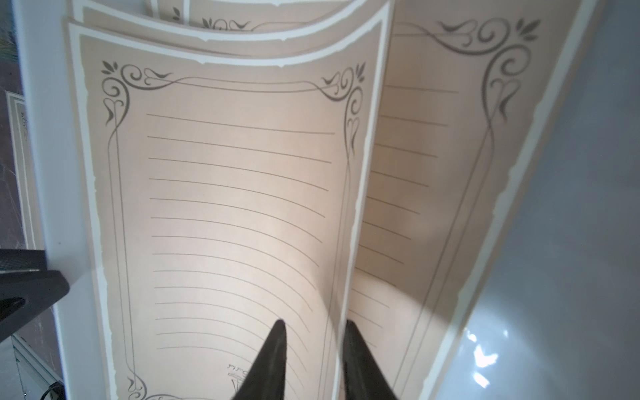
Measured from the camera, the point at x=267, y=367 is 6.9 centimetres away.
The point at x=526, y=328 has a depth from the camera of 8.7 centimetres.
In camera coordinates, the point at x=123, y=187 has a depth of 12.8 centimetres.
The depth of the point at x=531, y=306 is 8.5 centimetres.
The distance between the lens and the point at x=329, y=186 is 10.8 centimetres.
